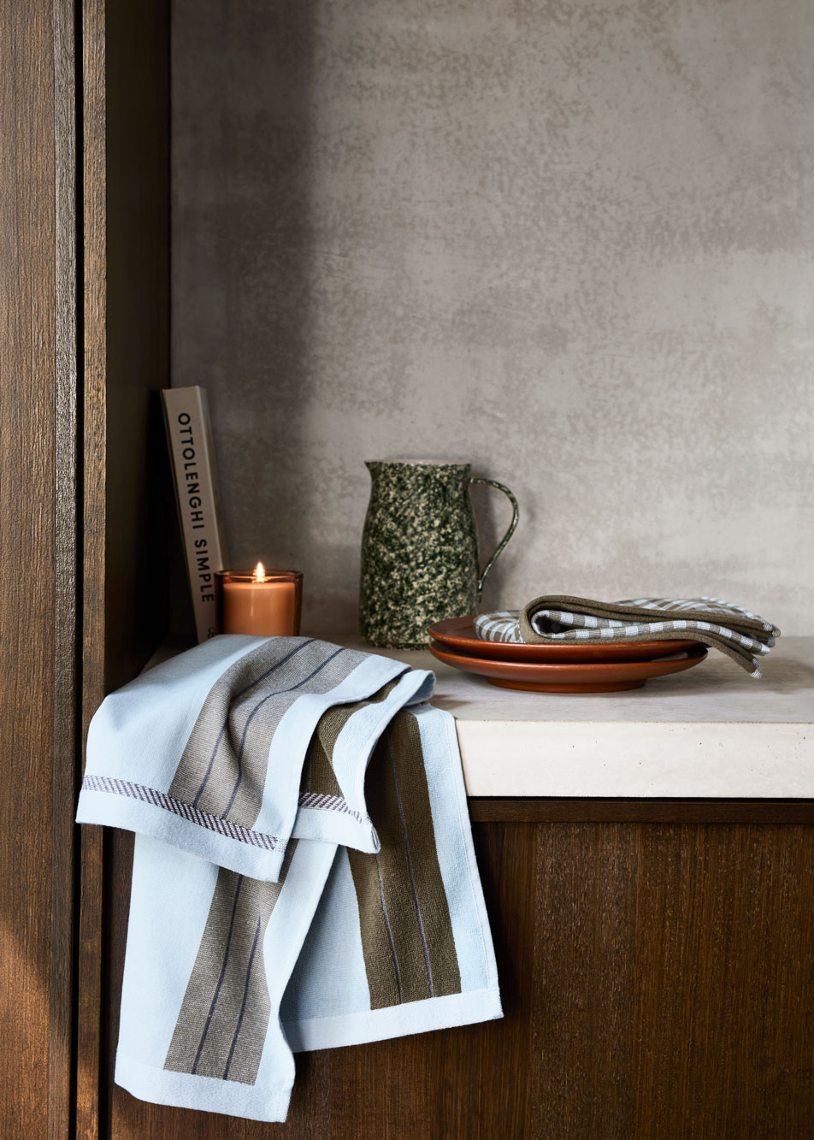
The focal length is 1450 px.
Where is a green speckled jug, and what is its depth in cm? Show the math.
Position in the image: (421, 551)
Edges: (398, 646), (439, 464)
Span in pixels = √((439 − 398)² + (646 − 464)²) = 187 px
True span ≈ 21.0 cm
Distance from the camera = focal length × true span / span in pixels = 1450 × 21.0 / 187 = 162.8 cm
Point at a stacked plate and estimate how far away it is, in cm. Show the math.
Position in the image: (560, 661)
Edges: (430, 650), (697, 664)
Span in pixels = √((697 − 430)² + (664 − 650)²) = 267 px
True span ≈ 26.0 cm
Distance from the camera = focal length × true span / span in pixels = 1450 × 26.0 / 267 = 141.2 cm
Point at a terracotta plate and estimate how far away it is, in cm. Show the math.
Position in the image: (569, 671)
Edges: (430, 651), (701, 660)
Span in pixels = √((701 − 430)² + (660 − 651)²) = 271 px
True span ≈ 26.3 cm
Distance from the camera = focal length × true span / span in pixels = 1450 × 26.3 / 271 = 140.7 cm
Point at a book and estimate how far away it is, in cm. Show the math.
Position in the image: (195, 499)
Edges: (184, 389), (211, 635)
Span in pixels = √((211 − 184)² + (635 − 389)²) = 247 px
True span ≈ 27.0 cm
Distance from the camera = focal length × true span / span in pixels = 1450 × 27.0 / 247 = 158.5 cm
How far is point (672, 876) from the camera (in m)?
1.32
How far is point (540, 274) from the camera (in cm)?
174.7
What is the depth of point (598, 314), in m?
1.75
